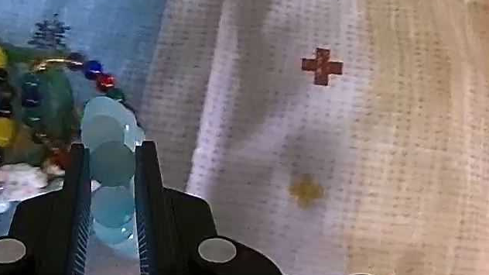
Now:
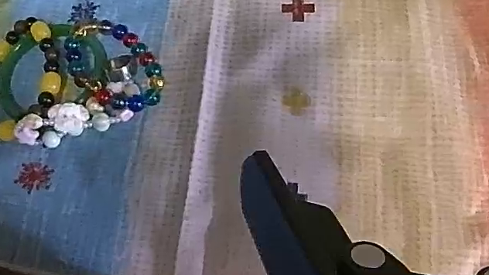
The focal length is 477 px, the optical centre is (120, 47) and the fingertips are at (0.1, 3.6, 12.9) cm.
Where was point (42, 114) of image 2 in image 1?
out of view
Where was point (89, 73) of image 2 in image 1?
[49, 125]
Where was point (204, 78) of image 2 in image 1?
[195, 149]
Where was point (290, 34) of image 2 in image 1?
[309, 101]
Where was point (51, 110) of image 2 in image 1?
out of view
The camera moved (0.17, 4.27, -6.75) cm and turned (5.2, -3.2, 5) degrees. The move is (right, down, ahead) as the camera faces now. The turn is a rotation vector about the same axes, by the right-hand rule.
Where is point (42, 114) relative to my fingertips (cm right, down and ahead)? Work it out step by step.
Same point in image 1: out of view, so can't triangulate
Depth ≈ 27.0 cm
Right of the camera = (x − centre x) × depth ÷ focal length = (42 − 120) × 27.0 ÷ 477 = -4.4 cm
Down from the camera = (y − centre y) × depth ÷ focal length = (114 − 47) × 27.0 ÷ 477 = 3.8 cm
Offset = (right, down, depth) − fingertips = (-4.4, 3.8, 27.0) − (0.1, 3.6, 12.9) = (-4.5, 0.2, 14.1) cm
Is that point where the fingertips would close? no
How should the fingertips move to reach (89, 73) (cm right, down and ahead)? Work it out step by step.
Same point in image 1: (49, 125)
Lens distortion: small
Without the rotation = (49, 125) rotated by (-5.2, 3.2, -5) degrees = (84, 174)
Parallax in y = 174 − 73 = 101 px
Pixels from centre = 174 − 47 = 127 px
Depth = (focal length × move down − pixels from centre × move ahead) ÷ parallax = (477 × 4.27 − 127 × (-6.75)) ÷ 101 = (2036.79 − (-857.25)) ÷ 101 = 2894.04 ÷ 101 = 28.7 cm
Right of the camera = (x − centre x) × depth ÷ focal length = (89 − 120) × 28.7 ÷ 477 = -1.9 cm
Down from the camera = (y − centre y) × depth ÷ focal length = (73 − 47) × 28.7 ÷ 477 = 1.6 cm
Offset = (right, down, depth) − fingertips = (-1.9, 1.6, 28.7) − (0.1, 3.6, 12.9) = (-2.0, -2.0, 15.8) cm
Is that point where the fingertips would close? no
